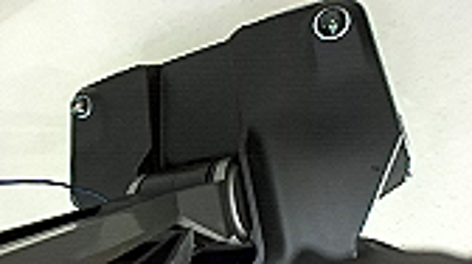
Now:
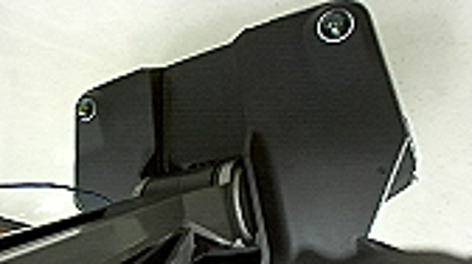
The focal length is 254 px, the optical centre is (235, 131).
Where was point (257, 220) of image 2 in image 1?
[251, 216]
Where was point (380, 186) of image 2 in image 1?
[375, 183]
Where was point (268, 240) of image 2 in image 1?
[262, 236]
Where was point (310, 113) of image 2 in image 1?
[306, 111]
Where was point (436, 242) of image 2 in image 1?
[431, 239]
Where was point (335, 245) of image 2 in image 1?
[330, 242]
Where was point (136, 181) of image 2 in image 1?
[132, 178]
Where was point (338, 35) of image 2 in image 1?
[335, 32]
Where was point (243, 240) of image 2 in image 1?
[237, 236]
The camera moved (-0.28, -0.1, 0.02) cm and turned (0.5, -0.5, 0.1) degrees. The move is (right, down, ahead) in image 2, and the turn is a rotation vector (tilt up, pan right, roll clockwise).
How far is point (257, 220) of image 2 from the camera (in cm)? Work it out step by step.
Same point in image 1: (251, 216)
Lens distortion: small
With the camera's turn undone = (251, 216) rotated by (-0.5, 0.5, -0.1) degrees = (253, 218)
Parallax in x = 253 − 257 = -4 px, too small to triangulate
Estimated depth ≈ 36.4 cm
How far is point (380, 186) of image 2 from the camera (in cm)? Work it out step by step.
Same point in image 1: (375, 183)
Lens distortion: small
With the camera's turn undone = (375, 183) rotated by (-0.5, 0.5, -0.1) degrees = (378, 185)
Parallax in x = 378 − 380 = -2 px, too small to triangulate
Estimated depth ≈ 35.5 cm
